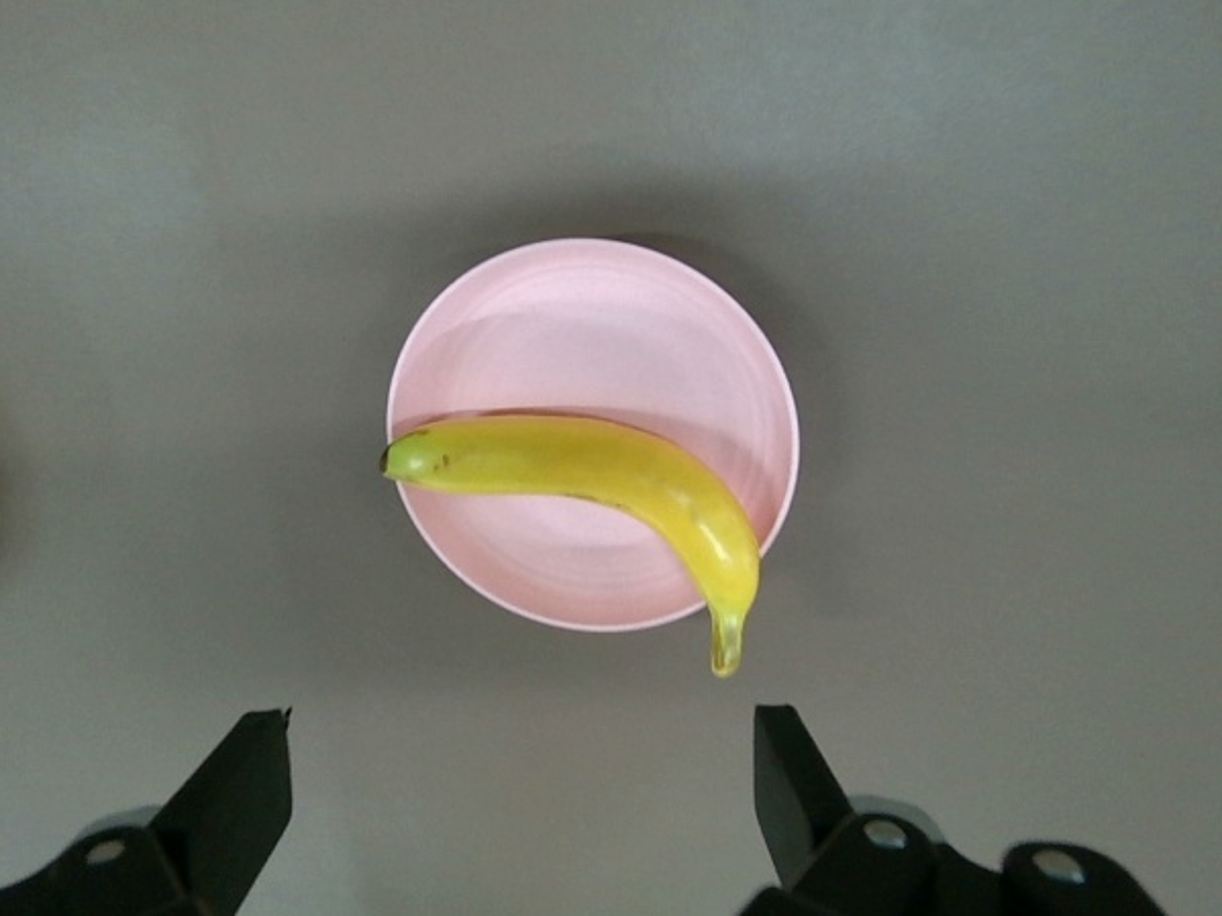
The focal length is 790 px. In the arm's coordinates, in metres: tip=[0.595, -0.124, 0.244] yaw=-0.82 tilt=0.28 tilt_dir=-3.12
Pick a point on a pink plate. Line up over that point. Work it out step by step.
Pink plate: at (566, 327)
Where the gripper would land: (637, 404)
Gap right in the picture ~ -0.035 m
Gap up in the picture ~ 0.037 m
Picture right, in the arm's axes = (cos(yaw), sin(yaw)) = (cos(-0.82), sin(-0.82)) = (0.682, -0.731)
Picture up, in the arm's axes = (-sin(yaw), cos(yaw)) = (0.731, 0.682)
Move = gap right * picture right + gap up * picture up = -0.035 * (0.682, -0.731) + 0.037 * (0.731, 0.682) = (0.003, 0.051) m
New position = tip + move = (0.595, -0.124) + (0.003, 0.051) = (0.598, -0.073) m
Length of the move = sqrt(0.003**2 + 0.051**2) = 0.051 m
Lined up before the move (within 0.02 m)? 0.051 >= 0.02, so no
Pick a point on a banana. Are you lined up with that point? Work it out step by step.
Banana: at (594, 460)
Where the gripper would land: (637, 404)
Gap right in the picture ~ -0.016 m
Gap up in the picture ~ -0.018 m
Picture right, in the arm's axes = (cos(yaw), sin(yaw)) = (cos(-0.82), sin(-0.82)) = (0.682, -0.731)
Picture up, in the arm's axes = (-sin(yaw), cos(yaw)) = (0.731, 0.682)
Move = gap right * picture right + gap up * picture up = -0.016 * (0.682, -0.731) + (-0.018) * (0.731, 0.682) = (-0.024, -0.001) m
New position = tip + move = (0.595, -0.124) + (-0.024, -0.001) = (0.571, -0.125) m
Length of the move = sqrt((-0.024)**2 + (-0.001)**2) = 0.024 m
Lined up (within 0.02 m)? 0.024 >= 0.02, so no
